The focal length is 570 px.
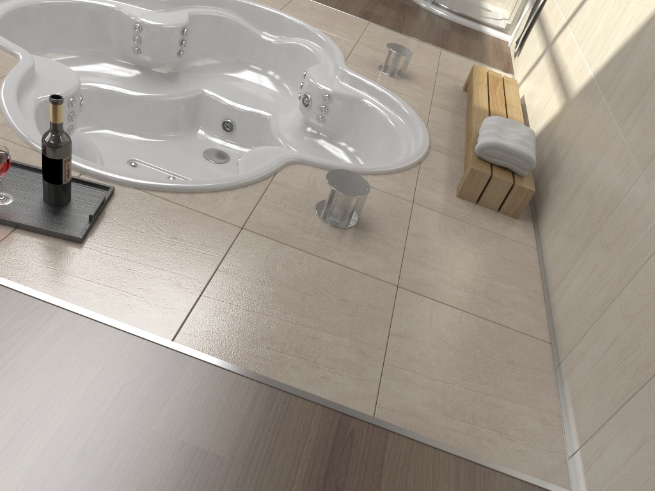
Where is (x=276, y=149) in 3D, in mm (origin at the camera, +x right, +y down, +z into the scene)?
(-201, -376, 2213)

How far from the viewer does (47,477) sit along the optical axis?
1.01 m

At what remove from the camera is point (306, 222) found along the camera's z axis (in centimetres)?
182

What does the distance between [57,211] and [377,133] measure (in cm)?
170

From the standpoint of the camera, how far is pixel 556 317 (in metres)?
1.77

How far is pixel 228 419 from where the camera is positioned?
120 cm

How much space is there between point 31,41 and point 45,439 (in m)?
2.30

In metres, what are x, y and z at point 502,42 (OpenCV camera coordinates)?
(1.32, -1.53, 4.28)

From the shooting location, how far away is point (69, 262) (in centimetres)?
141

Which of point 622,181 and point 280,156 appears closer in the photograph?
point 622,181

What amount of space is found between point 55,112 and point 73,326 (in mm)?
529

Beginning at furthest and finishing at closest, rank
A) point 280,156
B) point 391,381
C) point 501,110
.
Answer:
point 501,110, point 280,156, point 391,381

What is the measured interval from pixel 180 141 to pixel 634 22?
224cm

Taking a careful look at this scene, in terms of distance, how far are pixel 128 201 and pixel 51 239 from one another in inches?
10.3

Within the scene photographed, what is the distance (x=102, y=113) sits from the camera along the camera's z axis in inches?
117

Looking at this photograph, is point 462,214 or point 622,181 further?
point 462,214

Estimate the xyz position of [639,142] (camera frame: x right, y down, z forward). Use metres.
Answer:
(0.91, -0.30, 1.66)

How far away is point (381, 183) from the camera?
2147 mm

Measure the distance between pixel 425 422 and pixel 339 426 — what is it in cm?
22

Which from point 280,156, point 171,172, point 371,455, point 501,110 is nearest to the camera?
point 371,455

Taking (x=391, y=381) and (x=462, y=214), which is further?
(x=462, y=214)

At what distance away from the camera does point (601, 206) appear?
1.75m

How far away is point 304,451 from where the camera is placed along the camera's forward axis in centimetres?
120
